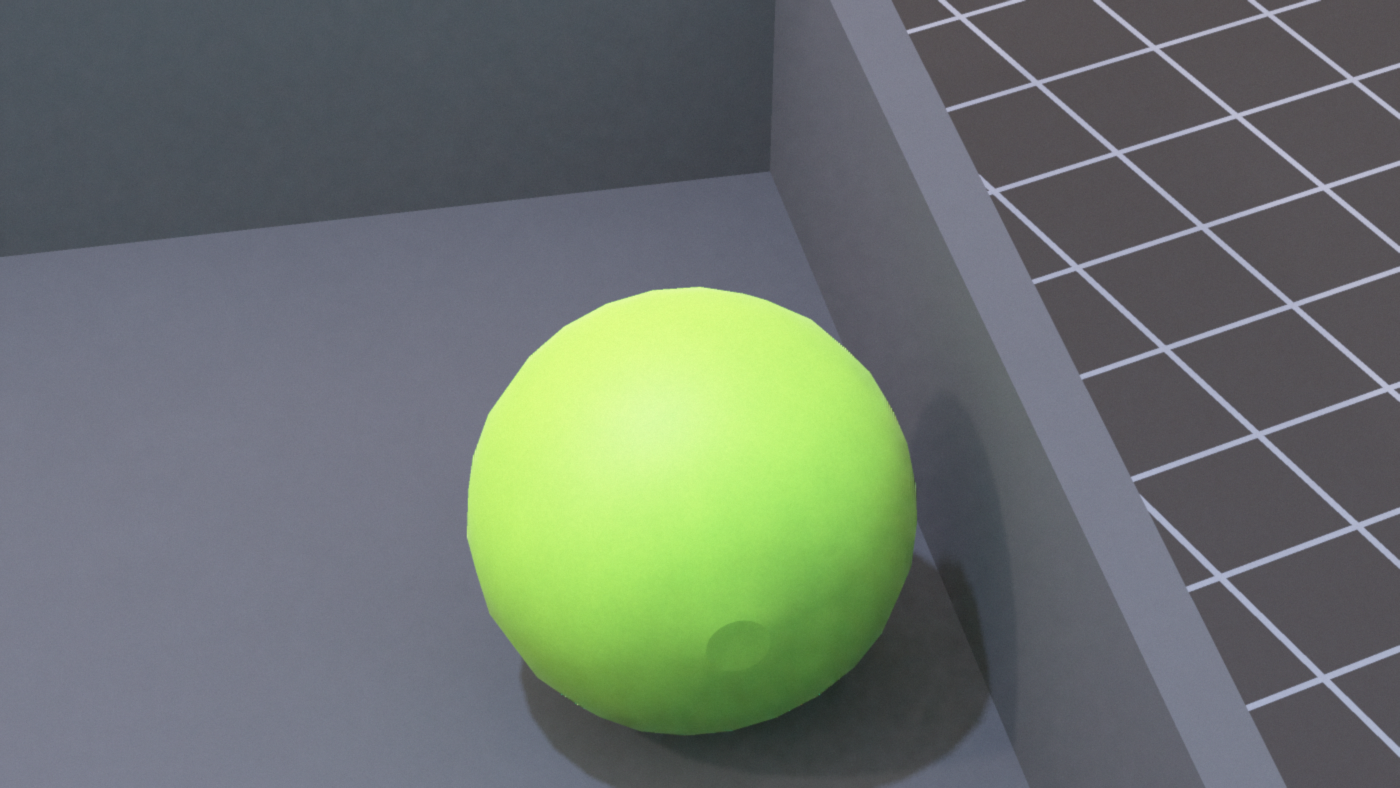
Input: Which one is less deep in the scene, point (687,715) or point (1184,106)?
Output: point (687,715)
Input: How far from the camera would you say point (1220,343) is in inches?
Output: 30.6
Input: Given point (368,389) and point (871,451), return the one farther from the camera.
Output: point (368,389)
